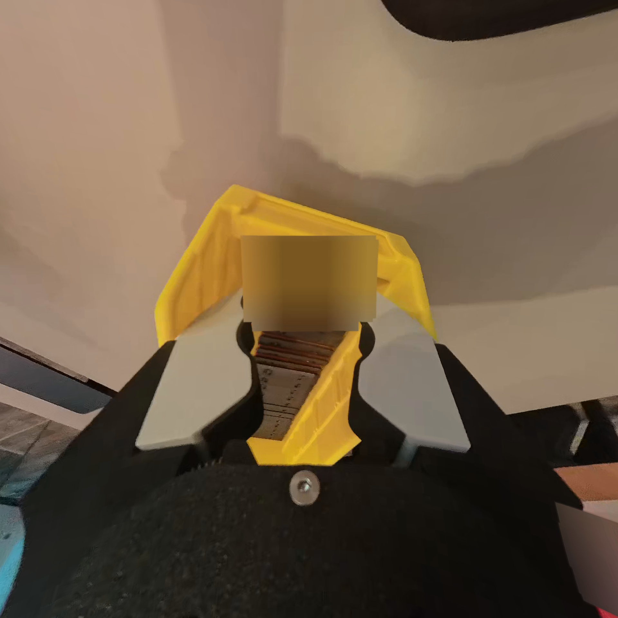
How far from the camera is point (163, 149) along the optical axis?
0.467 ft

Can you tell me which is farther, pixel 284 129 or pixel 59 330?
pixel 59 330

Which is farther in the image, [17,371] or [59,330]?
[17,371]

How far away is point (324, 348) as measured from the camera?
191mm

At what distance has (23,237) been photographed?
18.2 cm

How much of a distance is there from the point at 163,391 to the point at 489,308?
0.24 metres

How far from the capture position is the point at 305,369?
209mm

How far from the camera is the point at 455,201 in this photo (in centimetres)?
15.6

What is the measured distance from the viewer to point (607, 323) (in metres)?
0.22

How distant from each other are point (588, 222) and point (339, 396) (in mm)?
191

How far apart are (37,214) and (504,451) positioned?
267 mm

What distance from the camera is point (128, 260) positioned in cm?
19.4

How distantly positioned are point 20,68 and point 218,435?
191 mm

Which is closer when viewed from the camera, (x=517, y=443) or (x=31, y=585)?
(x=31, y=585)

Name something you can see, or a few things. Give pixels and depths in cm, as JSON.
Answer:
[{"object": "yellow bin", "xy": [200, 267], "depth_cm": 10.1}]

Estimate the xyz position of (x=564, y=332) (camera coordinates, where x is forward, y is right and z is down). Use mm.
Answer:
(230, 227, 21)

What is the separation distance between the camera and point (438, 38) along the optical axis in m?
0.11

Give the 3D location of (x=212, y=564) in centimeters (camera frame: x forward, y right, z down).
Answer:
(4.0, -1.5, 3.9)
